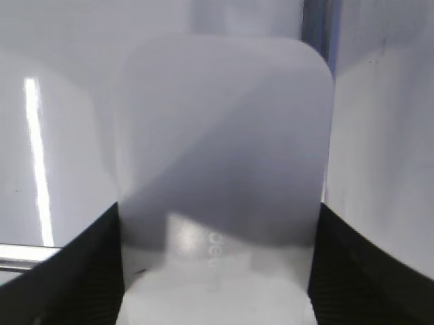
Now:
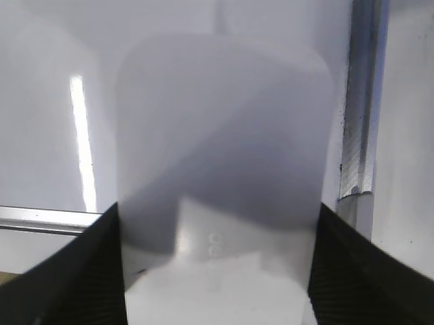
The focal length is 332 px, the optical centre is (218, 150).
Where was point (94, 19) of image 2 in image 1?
[11, 25]
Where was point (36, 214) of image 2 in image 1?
out of view
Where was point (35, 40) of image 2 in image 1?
out of view
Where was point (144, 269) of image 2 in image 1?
moved
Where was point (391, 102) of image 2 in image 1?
[342, 129]
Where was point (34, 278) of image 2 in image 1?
on the gripper
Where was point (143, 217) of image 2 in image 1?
moved
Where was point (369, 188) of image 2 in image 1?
hidden
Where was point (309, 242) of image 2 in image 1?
moved
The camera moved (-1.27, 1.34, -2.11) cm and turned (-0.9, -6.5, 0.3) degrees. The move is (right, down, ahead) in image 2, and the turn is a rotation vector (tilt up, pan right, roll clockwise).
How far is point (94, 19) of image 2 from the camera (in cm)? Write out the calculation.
In image 1: (11, 25)
Lens distortion: small
With the camera's turn undone = (11, 25) rotated by (0.9, 6.5, -0.3) degrees = (58, 28)
Disparity in x = 58 - 94 = -36 px
Pixels from centre = 58 - 218 = -160 px
Depth = (focal length * move right - pixels from centre * move ahead) / disparity = (332 * (-1.27) - (-160) * (-2.11)) / (-36) = (-421.64 - 337.6) / (-36) = -759.24 / (-36) = 21.1 cm
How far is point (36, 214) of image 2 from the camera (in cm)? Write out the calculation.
In image 1: out of view, so can't triangulate
Depth by eye ≈ 25.9 cm
